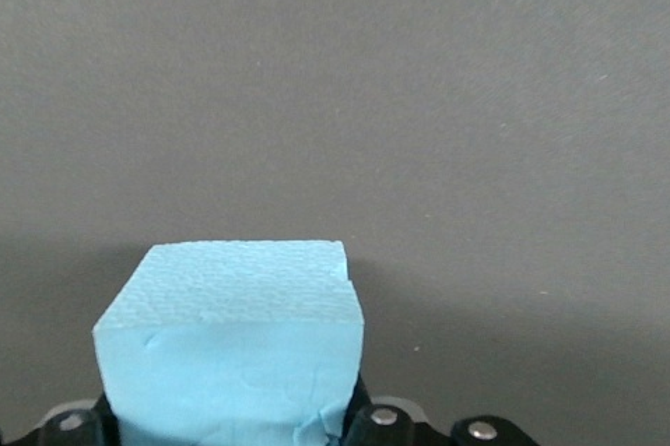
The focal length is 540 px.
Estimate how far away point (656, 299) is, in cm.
19.7
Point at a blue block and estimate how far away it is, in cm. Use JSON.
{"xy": [228, 339], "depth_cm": 11.6}
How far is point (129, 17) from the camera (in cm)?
18.9
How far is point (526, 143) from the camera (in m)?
0.19
